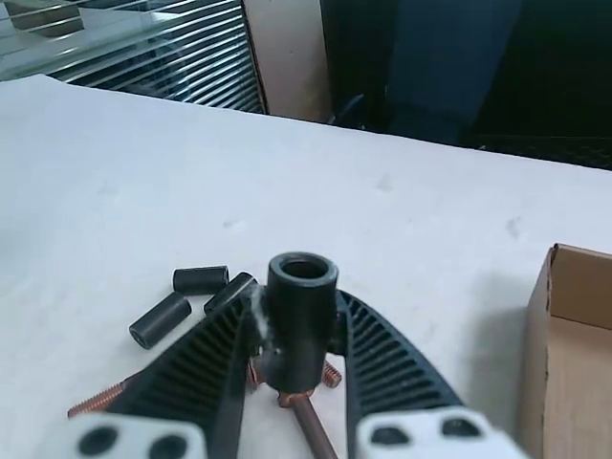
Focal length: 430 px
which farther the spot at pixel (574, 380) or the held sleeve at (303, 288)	the spot at pixel (574, 380)
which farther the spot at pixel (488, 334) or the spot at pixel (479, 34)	the spot at pixel (479, 34)
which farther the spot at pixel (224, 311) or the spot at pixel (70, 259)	the spot at pixel (70, 259)
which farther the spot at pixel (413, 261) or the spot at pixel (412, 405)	the spot at pixel (413, 261)
